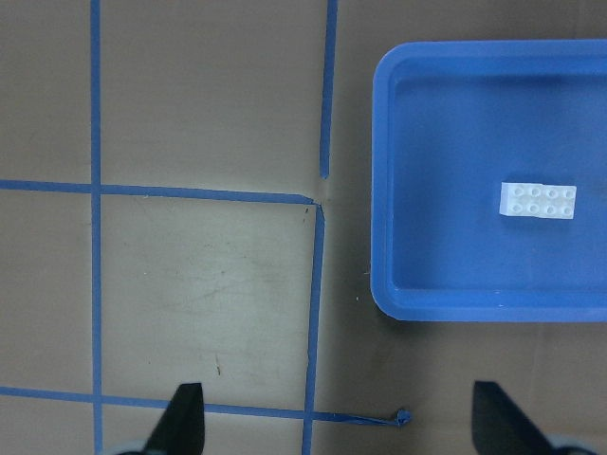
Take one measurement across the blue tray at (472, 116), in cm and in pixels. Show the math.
True size ≈ 26.6 cm
Opposite edges: (489, 42), (489, 320)
Apparent size = 320 − 42 = 278 px
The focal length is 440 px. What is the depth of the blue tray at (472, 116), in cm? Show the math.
Distance = focal length × true size ÷ apparent size = 440 × 26.6 ÷ 278 = 42.1 cm
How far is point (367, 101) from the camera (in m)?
0.445
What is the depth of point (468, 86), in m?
0.436
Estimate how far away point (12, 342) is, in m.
0.499
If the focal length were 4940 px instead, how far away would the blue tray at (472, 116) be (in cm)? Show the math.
Distance = focal length × true size ÷ apparent size = 4940 × 26.6 ÷ 278 = 472.7 cm
